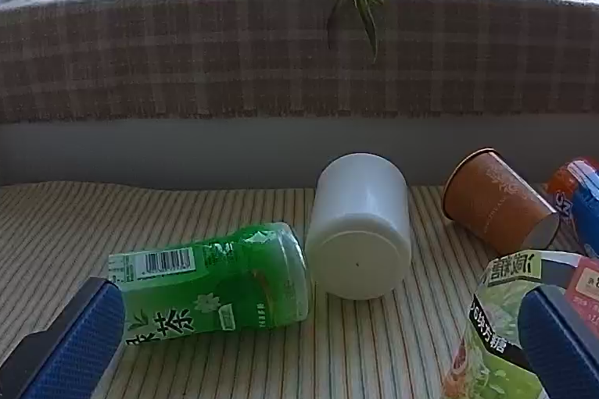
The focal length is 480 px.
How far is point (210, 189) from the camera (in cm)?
52.3
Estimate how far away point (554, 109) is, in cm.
50.8
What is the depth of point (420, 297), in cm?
32.7
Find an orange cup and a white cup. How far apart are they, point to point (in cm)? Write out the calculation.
Orange cup: pixel (486, 197), depth ≈ 36.3 cm
White cup: pixel (356, 250), depth ≈ 30.2 cm
Gap across the image ≈ 11.2 cm
Depth gap = 36.3 − 30.2 = 6.1 cm
Total distance = √(gap across the image² + depth gap²) = √(11.2² + 6.1²) = 12.8 cm
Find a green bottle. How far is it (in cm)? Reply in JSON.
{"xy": [243, 278], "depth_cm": 26.6}
